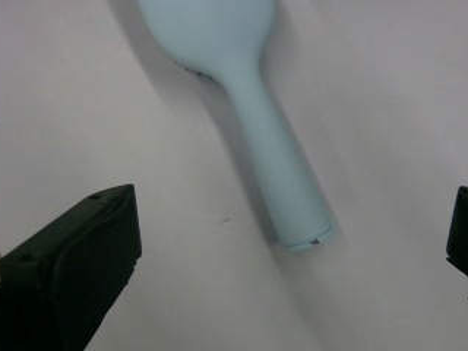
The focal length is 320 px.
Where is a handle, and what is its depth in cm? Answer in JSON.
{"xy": [302, 221], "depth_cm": 16.4}
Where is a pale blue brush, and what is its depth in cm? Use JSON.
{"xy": [209, 32], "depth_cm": 16.1}
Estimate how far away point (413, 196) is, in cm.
20.0
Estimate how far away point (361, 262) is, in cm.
19.5
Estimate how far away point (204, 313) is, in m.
0.19
